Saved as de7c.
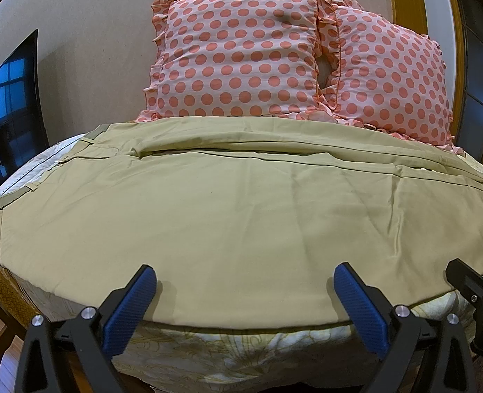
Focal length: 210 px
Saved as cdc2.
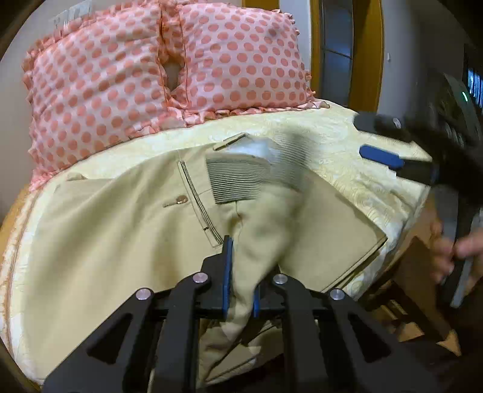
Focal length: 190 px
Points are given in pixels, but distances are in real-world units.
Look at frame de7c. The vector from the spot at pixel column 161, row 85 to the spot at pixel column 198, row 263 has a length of 20.1 in.
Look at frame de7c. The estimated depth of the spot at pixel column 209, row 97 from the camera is 18.4 in.
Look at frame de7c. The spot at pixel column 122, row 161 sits 10.3 in from the camera.
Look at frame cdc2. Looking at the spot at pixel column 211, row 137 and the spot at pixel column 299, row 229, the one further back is the spot at pixel column 211, row 137.
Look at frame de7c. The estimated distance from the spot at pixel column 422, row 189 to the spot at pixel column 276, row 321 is 9.7 in.
